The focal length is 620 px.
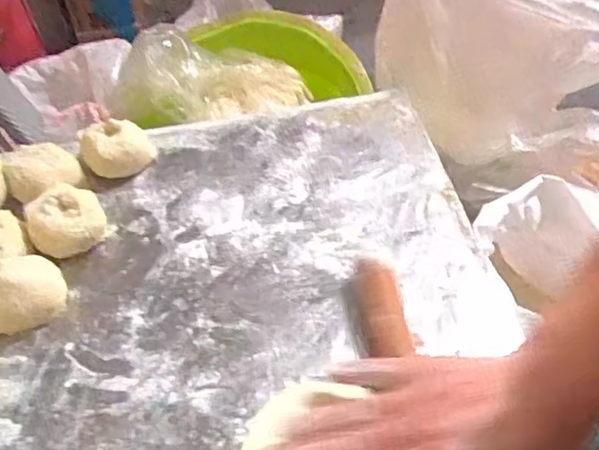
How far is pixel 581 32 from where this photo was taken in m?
0.858

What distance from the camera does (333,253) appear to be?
0.458 meters

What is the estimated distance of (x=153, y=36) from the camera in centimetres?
81.7

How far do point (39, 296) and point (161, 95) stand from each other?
0.480m

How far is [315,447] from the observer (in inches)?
13.50

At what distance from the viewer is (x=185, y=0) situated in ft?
6.554

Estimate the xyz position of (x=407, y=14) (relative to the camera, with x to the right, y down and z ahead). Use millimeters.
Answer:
(165, -321, 948)

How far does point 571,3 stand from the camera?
2.782ft

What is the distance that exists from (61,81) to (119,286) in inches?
38.14

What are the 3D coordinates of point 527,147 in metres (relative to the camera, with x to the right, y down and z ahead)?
(0.334, -0.114, 0.908)

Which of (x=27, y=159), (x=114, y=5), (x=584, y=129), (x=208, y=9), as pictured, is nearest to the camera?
(x=27, y=159)

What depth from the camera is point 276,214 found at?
0.483 meters

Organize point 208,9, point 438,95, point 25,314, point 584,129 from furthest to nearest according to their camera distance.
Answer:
point 208,9 > point 438,95 > point 584,129 > point 25,314

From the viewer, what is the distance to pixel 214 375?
0.400 meters

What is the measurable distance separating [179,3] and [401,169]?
1.695m

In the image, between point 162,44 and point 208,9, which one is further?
point 208,9

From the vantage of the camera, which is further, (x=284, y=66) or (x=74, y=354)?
(x=284, y=66)

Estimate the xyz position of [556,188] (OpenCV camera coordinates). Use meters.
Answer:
(0.375, -0.053, 0.905)

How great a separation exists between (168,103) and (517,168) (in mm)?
549

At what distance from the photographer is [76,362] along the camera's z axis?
0.409 m

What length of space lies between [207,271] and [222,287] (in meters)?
0.019

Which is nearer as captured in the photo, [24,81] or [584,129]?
[584,129]

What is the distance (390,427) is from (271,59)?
72.6 cm
